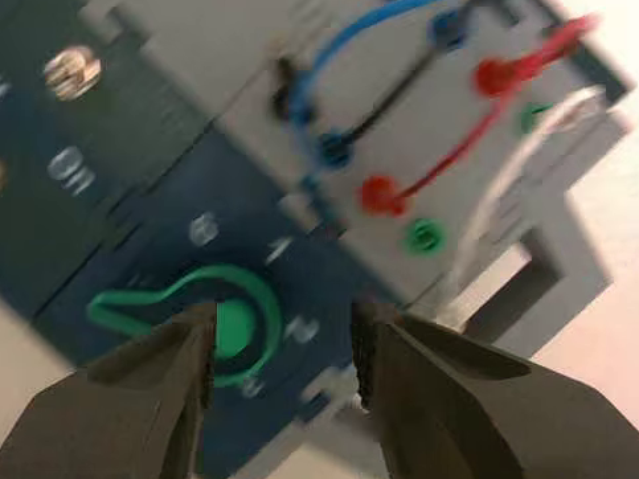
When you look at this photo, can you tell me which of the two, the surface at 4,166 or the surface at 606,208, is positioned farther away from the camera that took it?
The surface at 606,208
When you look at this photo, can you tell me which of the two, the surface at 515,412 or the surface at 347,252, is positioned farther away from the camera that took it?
The surface at 347,252
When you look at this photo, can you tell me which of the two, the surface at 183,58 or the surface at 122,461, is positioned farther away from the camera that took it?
The surface at 183,58
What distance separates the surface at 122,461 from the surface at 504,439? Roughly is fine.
5 cm
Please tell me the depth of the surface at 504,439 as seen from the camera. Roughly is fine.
8 cm
